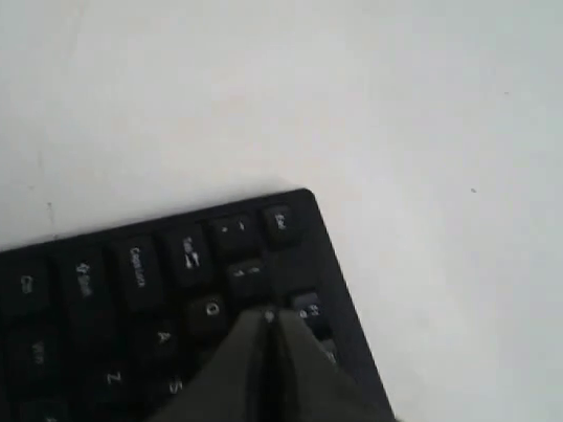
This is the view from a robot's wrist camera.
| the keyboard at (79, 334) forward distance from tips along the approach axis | 51mm |
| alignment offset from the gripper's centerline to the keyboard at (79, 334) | 62mm left / 21mm down |
